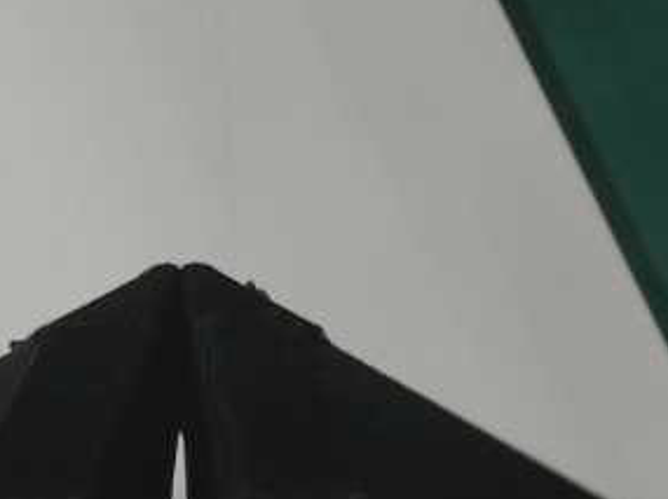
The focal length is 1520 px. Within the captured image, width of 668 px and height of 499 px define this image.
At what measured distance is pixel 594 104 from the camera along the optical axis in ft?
1.015

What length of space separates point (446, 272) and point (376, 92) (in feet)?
0.124

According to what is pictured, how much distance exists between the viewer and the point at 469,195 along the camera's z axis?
0.303 metres

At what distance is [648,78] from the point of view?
0.309 m

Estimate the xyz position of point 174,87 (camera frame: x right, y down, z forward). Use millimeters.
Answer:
(-30, -31, 291)

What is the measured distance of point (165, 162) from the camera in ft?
0.949

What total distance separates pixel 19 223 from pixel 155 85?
1.47 inches

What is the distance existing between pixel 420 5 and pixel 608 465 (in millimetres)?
98

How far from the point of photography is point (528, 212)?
30.6cm

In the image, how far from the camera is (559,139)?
0.308 meters

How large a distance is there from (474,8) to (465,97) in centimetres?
1.8

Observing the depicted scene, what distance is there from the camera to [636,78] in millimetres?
309

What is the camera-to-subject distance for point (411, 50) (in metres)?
0.303

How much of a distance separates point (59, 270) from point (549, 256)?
0.316 ft

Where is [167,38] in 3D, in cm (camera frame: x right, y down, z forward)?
(-3.2, -4.1, 29.1)

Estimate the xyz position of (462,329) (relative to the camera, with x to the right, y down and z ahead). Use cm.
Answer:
(2.5, 1.6, 30.1)

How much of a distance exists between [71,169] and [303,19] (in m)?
0.054

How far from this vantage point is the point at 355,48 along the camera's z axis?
0.300 metres
